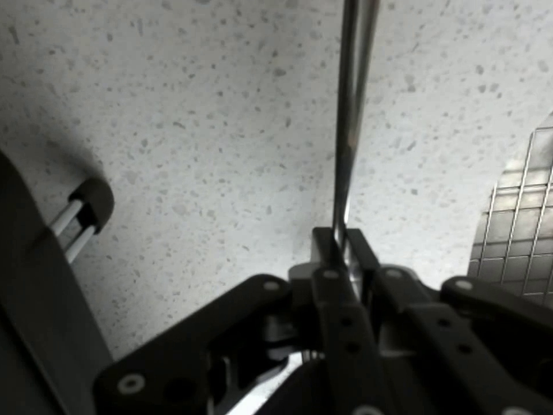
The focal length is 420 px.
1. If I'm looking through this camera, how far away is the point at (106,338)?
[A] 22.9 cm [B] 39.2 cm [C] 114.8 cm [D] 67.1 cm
A
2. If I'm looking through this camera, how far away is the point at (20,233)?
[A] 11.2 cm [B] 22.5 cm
A
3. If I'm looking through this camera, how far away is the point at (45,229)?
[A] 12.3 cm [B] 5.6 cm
A
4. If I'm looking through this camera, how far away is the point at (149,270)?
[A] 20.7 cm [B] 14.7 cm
A
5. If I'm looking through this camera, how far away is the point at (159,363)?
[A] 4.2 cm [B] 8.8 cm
B
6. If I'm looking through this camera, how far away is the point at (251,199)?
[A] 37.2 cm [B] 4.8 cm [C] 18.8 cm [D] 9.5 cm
C
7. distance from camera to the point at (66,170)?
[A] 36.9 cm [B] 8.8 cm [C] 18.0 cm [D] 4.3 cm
C
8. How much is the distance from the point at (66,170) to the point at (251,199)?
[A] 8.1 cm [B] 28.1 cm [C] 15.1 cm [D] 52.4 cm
A
